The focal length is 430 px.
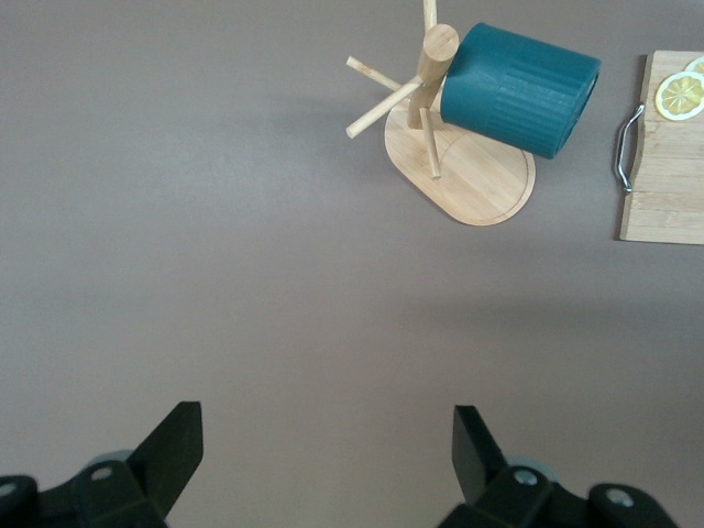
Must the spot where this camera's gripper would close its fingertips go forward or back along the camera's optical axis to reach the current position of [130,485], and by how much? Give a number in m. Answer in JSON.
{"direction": "back", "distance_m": 0.058}

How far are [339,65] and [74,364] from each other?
0.618 meters

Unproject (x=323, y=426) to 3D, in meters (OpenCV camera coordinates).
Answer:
(-0.049, 0.245, 0.663)

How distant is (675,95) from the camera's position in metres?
0.536

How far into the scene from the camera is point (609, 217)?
0.584 meters

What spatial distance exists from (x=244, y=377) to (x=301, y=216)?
267 mm

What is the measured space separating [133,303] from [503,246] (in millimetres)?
561

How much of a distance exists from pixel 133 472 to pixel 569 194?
60.9 cm

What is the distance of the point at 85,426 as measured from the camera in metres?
0.694

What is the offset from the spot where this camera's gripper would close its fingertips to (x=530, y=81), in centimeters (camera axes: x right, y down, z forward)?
(14.1, -20.2, 15.1)

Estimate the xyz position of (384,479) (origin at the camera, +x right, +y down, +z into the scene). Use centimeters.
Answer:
(4.6, 33.1, 66.9)

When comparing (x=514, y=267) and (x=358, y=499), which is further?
(x=358, y=499)

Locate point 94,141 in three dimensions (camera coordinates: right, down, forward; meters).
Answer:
(-0.385, -0.188, 0.622)

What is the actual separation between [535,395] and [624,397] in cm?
12.8

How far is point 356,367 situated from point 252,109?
0.405 meters

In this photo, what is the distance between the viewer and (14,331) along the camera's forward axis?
0.678 meters

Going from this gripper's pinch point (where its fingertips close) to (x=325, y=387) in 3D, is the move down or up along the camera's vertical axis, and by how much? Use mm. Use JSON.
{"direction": "down", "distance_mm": 120}

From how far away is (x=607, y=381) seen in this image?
61.8 centimetres

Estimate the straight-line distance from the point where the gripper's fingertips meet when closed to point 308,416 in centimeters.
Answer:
52.9

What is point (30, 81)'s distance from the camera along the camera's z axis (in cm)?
61.5

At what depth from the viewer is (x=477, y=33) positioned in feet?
1.082

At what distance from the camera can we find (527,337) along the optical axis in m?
0.618

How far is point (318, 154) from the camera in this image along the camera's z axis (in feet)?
1.977

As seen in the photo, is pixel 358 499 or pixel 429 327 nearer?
pixel 429 327

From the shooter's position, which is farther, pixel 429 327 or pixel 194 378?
pixel 194 378
